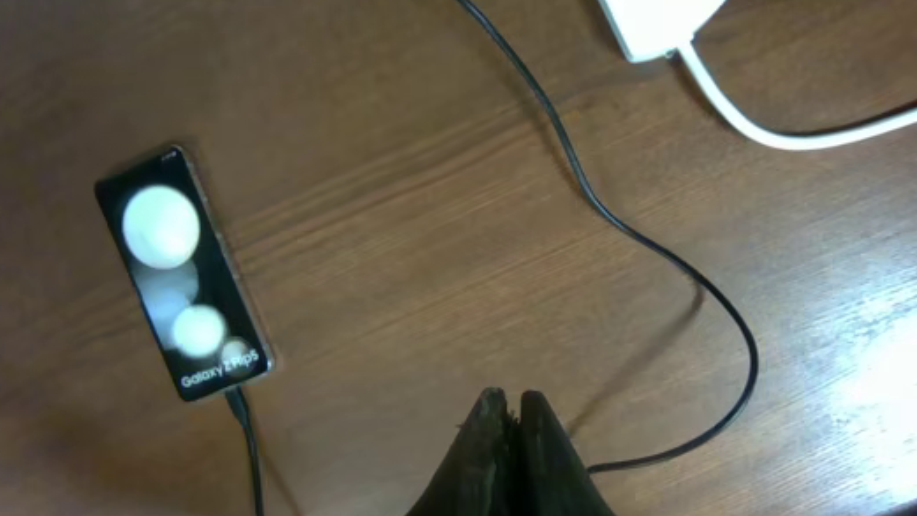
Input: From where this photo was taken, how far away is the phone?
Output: approx. 385 mm
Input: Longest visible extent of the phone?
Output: approx. 163 mm
